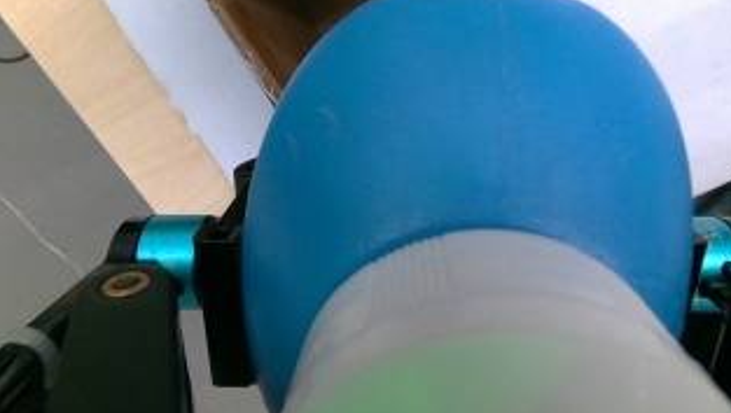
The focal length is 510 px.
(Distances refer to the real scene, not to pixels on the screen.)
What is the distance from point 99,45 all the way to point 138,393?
388mm

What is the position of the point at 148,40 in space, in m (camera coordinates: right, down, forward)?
(-0.161, -0.123, 0.374)

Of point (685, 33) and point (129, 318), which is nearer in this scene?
point (129, 318)

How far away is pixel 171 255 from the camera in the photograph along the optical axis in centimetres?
10.2

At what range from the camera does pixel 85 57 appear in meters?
0.386

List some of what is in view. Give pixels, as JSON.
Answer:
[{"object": "pale cap", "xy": [505, 367]}]

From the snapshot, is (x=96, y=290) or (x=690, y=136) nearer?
(x=96, y=290)

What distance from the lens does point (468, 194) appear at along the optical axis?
0.078 meters

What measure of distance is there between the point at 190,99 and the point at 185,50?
3.7 centimetres

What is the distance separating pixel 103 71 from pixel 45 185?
110.3cm

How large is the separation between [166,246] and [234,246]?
0.015m

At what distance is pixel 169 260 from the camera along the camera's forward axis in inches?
4.00

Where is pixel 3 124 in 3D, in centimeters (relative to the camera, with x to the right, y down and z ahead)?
(-88.8, -20.2, 125.5)

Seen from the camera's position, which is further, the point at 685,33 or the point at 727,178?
the point at 727,178

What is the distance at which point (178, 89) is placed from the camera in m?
0.388

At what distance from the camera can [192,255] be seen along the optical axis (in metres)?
0.102

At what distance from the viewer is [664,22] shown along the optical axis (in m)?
0.338

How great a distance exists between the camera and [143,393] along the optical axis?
0.065 meters
